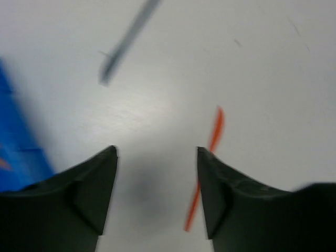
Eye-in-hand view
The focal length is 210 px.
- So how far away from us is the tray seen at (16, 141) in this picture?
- 22.1 centimeters
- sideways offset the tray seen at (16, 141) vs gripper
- 15.6 centimeters left
